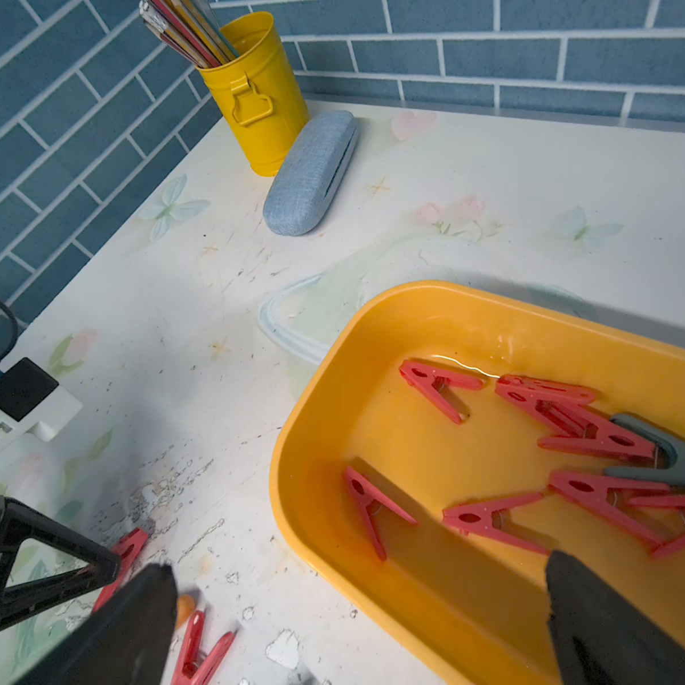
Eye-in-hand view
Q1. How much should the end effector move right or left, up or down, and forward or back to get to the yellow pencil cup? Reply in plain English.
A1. Relative to the jaws and in their own frame, the yellow pencil cup is 9.7 cm left, 14.0 cm up and 38.9 cm forward.

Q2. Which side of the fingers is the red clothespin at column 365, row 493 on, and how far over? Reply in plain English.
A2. To line the gripper up with the red clothespin at column 365, row 493, it needs to move 0.9 cm right.

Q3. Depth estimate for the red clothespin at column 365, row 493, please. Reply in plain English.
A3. The red clothespin at column 365, row 493 sits 24.7 cm from the camera.

